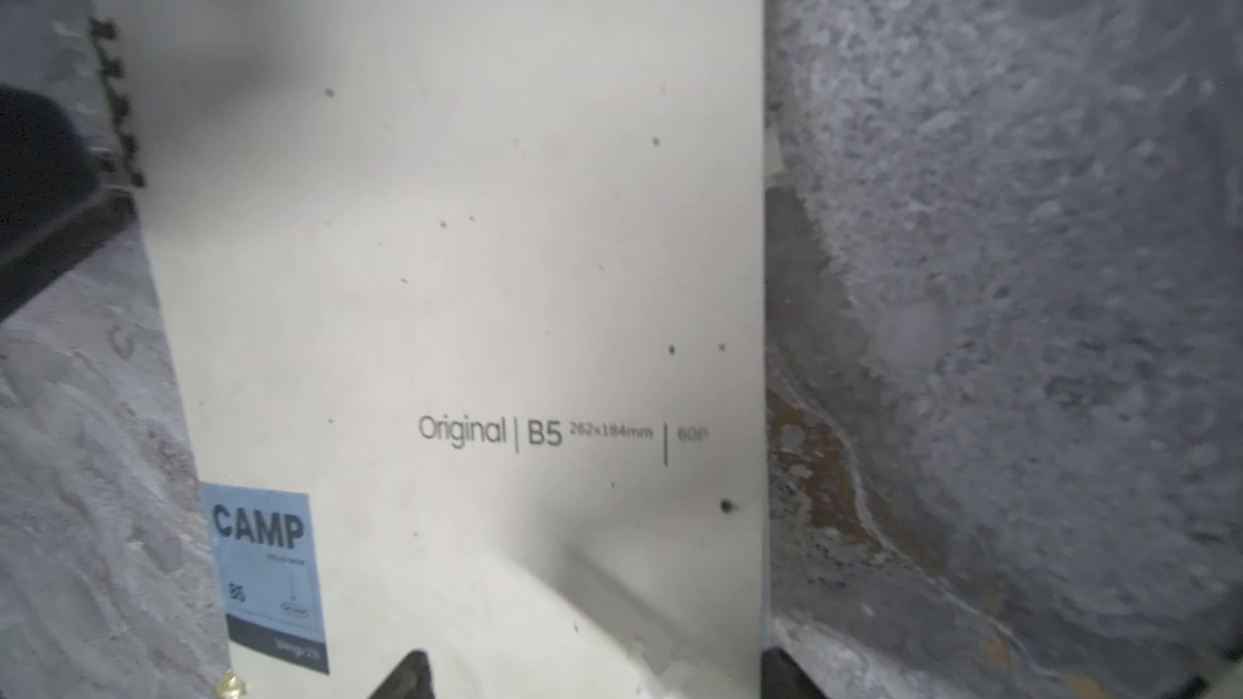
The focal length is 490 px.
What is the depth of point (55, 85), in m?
0.162
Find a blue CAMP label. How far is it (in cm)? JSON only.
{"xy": [261, 521], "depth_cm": 16.1}
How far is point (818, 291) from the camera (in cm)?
9.7
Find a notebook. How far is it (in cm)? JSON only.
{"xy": [446, 167], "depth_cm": 10.9}
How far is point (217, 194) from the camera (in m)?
0.138
